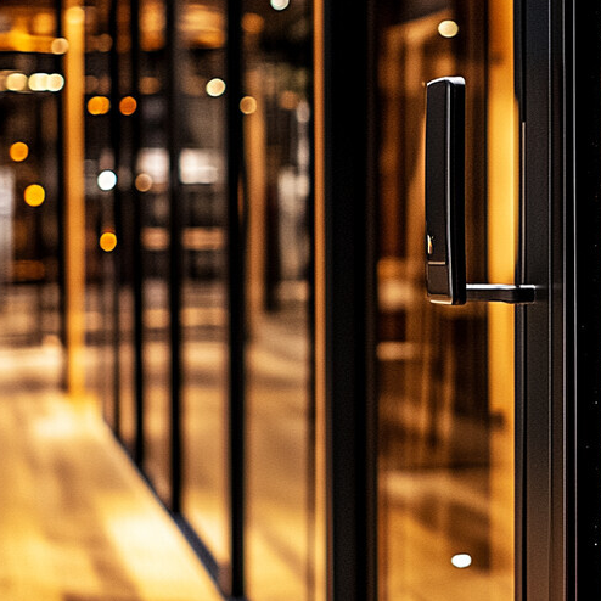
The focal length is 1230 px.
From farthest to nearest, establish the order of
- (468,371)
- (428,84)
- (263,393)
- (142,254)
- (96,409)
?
(96,409), (142,254), (263,393), (468,371), (428,84)

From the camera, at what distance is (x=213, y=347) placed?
14.8 feet

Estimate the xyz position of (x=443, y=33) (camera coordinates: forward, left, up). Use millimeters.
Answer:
(2239, -261, 489)

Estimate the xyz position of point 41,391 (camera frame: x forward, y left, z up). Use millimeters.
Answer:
(9066, 1872, -655)

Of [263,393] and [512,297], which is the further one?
[263,393]

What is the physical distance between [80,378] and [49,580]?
4476 mm

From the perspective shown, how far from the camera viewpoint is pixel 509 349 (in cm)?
191

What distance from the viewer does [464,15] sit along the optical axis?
2.11m

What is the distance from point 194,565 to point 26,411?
3799 mm

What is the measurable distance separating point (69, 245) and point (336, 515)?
663 cm

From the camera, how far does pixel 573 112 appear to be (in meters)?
1.64

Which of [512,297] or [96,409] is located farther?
[96,409]

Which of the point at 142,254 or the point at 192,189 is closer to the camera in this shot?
the point at 192,189

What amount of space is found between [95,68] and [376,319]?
18.6 feet

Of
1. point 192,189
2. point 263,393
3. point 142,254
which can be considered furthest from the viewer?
point 142,254

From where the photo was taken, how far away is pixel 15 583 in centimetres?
441

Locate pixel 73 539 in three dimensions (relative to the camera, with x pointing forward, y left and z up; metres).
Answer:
(5.02, 0.91, -0.96)

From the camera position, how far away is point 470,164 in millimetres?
2035

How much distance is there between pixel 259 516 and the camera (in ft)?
12.5

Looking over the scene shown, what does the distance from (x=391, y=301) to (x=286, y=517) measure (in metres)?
1.12

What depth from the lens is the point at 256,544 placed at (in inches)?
152

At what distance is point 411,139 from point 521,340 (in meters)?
0.78

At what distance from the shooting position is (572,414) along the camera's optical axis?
65.7 inches
